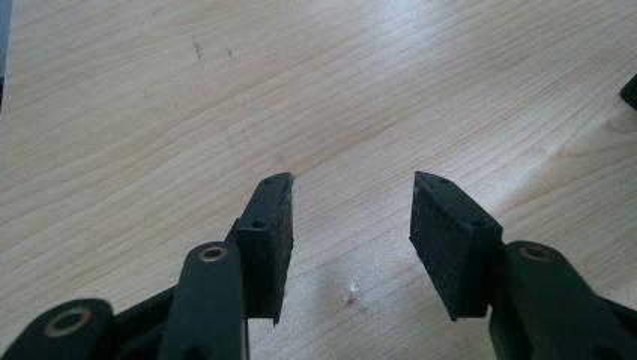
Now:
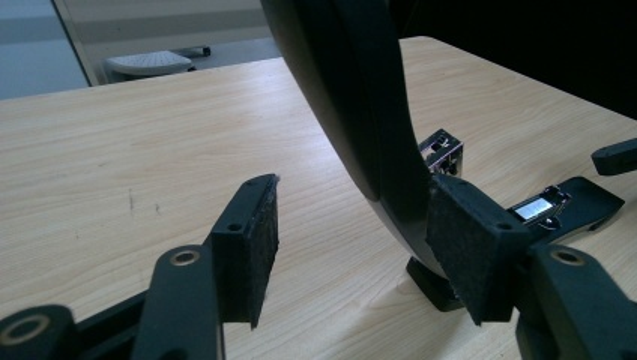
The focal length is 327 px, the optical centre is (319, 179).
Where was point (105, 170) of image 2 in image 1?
[161, 17]
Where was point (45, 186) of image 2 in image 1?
[102, 45]
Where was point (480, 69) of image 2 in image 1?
out of view
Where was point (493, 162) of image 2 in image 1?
out of view
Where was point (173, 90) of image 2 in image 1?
out of view
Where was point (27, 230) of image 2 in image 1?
[95, 94]
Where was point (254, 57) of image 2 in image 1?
out of view
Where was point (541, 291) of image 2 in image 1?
on the gripper
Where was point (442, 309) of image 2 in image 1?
out of view
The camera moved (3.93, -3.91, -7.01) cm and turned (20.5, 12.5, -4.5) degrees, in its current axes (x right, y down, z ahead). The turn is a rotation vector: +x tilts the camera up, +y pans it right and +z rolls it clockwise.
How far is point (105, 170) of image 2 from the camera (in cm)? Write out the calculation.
Match in image 1: (161, 17)
Lens distortion: small
With the camera's turn undone = (161, 17) rotated by (-20.5, -12.5, 4.5) degrees = (96, 120)
Parallax in y = 120 - 170 = -50 px
Pixels from centre = 120 - 179 = -59 px
Depth = (focal length · move down - pixels from centre · move ahead) / parallax = (327 · (-3.91) - (-59) · (-7.01)) / (-50) = (-1278.57 - 413.59) / (-50) = -1692.16 / (-50) = 33.8 cm
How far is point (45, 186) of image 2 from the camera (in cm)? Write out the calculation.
Match in image 1: (102, 45)
Lens distortion: small
With the camera's turn undone = (102, 45) rotated by (-20.5, -12.5, 4.5) degrees = (17, 137)
Parallax in y = 137 - 186 = -49 px
Pixels from centre = 137 - 179 = -42 px
Depth = (focal length · move down - pixels from centre · move ahead) / parallax = (327 · (-3.91) - (-42) · (-7.01)) / (-49) = (-1278.57 - 294.42) / (-49) = -1572.99 / (-49) = 32.1 cm
